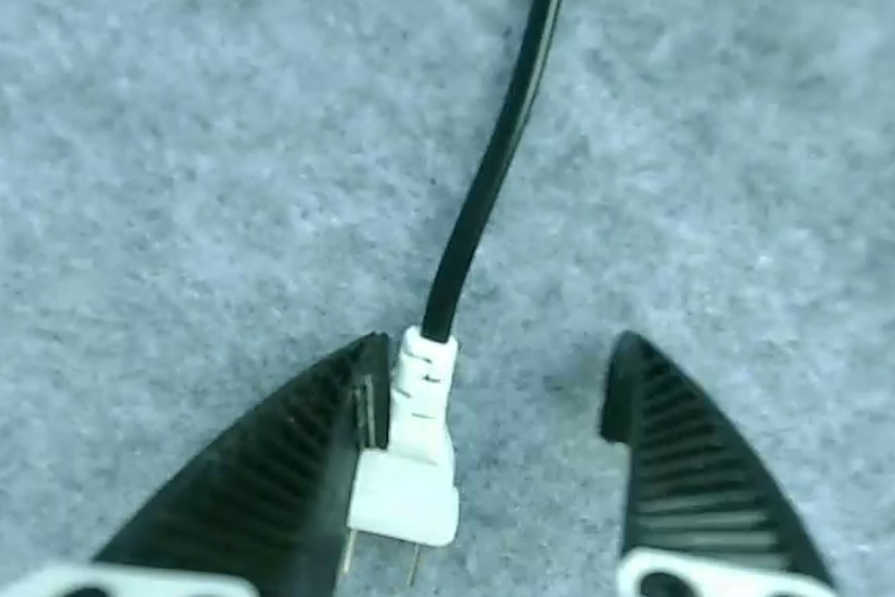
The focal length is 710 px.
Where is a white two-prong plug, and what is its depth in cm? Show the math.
Location: (403, 457)
Opposite edges: (399, 540), (432, 342)
Size in the image = √((432 - 399)² + (540 - 342)²) = 201 px
Physical size ≈ 3.6 cm
Distance = focal length · physical size / size in the image = 710 · 3.6 / 201 = 12.7 cm
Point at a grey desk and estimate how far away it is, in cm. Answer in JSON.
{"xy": [111, 84], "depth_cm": 12.0}
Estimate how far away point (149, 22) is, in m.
0.117
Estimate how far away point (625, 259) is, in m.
0.124
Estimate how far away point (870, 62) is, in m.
0.113
